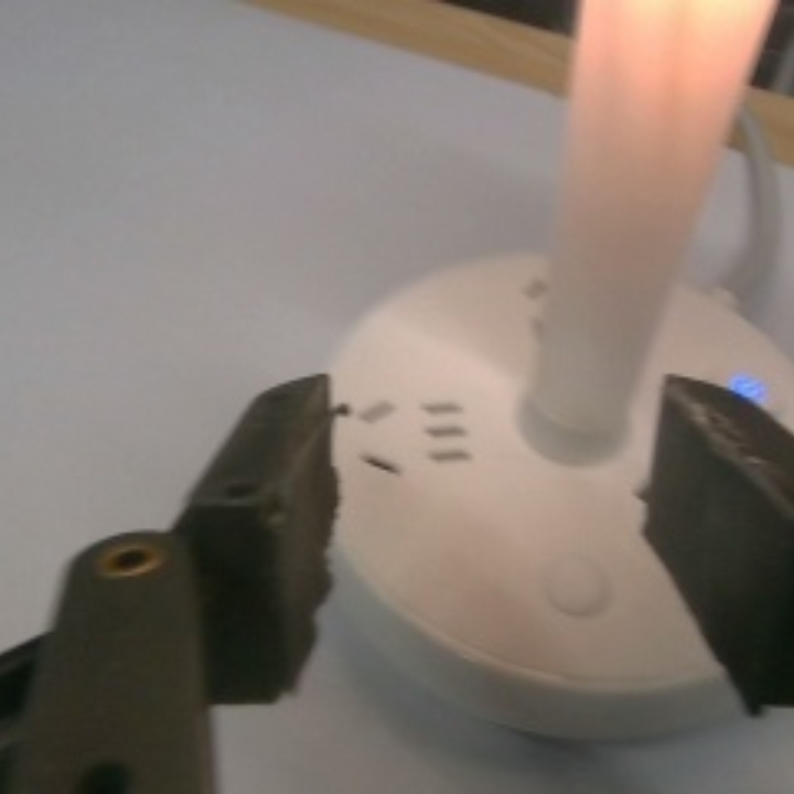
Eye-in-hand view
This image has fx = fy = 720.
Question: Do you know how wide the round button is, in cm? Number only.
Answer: 1.1

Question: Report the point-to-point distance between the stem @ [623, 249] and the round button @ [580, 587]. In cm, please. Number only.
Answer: 6.2

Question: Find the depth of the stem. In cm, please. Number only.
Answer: 11.1

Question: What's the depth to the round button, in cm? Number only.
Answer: 13.3

